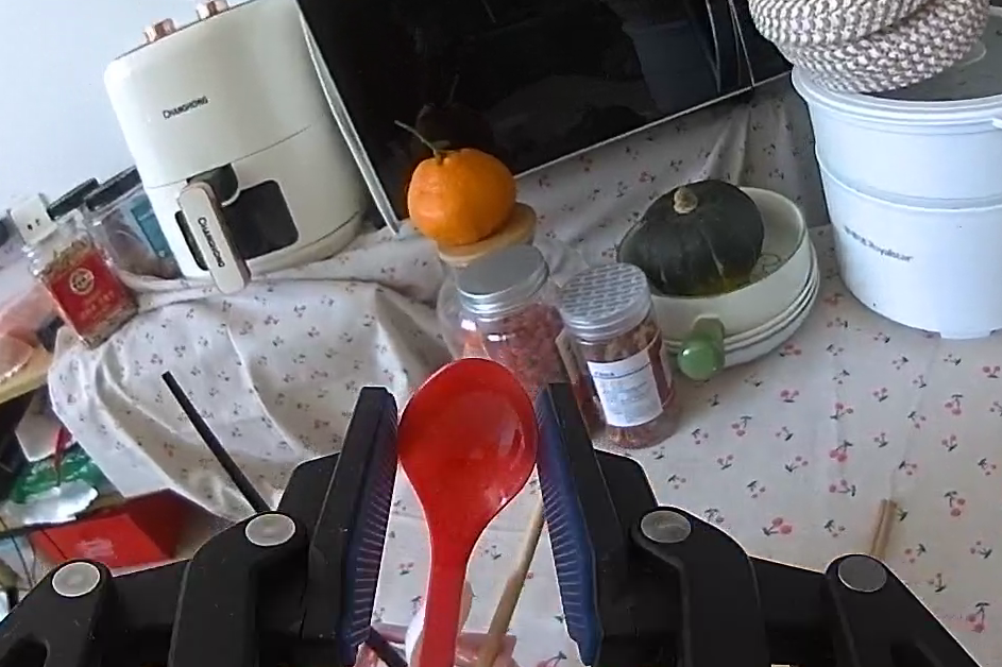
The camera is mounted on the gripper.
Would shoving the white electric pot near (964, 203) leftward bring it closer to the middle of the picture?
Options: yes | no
yes
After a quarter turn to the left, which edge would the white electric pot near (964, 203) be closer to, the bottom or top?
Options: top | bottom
top
